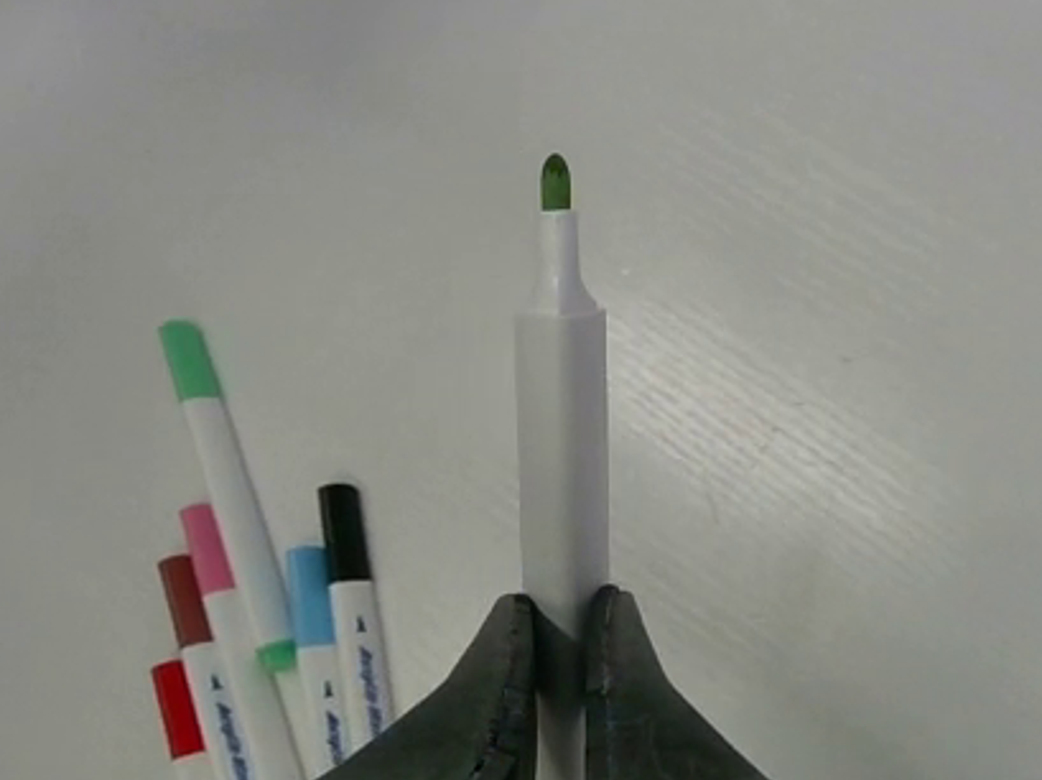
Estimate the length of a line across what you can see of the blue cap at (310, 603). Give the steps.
True span ~ 3.0 cm
Edges: (305, 546), (315, 645)
Span in pixels = sqrt((315 - 305)**2 + (645 - 546)**2) = 100 px
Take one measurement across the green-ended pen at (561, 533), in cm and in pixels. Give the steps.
True span ~ 1.2 cm
Edges: (519, 535), (606, 532)
Span in pixels = sqrt((606 - 519)**2 + (535 - 532)**2) = 87 px
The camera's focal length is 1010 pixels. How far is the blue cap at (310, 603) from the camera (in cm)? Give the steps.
Distance = focal length * true span / span in pixels = 1010 * 3.0 / 100 = 30.3 cm
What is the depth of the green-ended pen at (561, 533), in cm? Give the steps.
Distance = focal length * true span / span in pixels = 1010 * 1.2 / 87 = 13.9 cm
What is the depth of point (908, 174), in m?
0.263
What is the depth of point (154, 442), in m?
0.336
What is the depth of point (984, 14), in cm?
26.2
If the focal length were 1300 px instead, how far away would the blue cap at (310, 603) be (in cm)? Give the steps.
Distance = focal length * true span / span in pixels = 1300 * 3.0 / 100 = 39.0 cm
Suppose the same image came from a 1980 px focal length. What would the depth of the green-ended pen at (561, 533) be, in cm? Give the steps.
Distance = focal length * true span / span in pixels = 1980 * 1.2 / 87 = 27.3 cm
